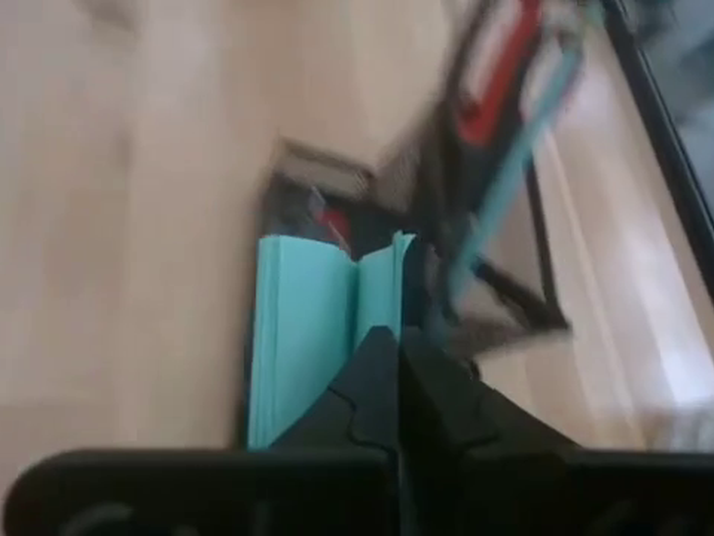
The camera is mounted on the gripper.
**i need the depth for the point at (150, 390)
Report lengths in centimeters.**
Close to 20.5 cm.

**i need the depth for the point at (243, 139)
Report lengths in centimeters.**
Close to 27.1 cm.

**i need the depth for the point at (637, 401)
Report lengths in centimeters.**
Close to 34.1 cm.

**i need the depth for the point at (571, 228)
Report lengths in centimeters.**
Close to 37.7 cm.

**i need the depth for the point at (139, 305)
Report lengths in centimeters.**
Close to 21.5 cm.

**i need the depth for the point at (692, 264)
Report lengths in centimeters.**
Close to 43.8 cm.

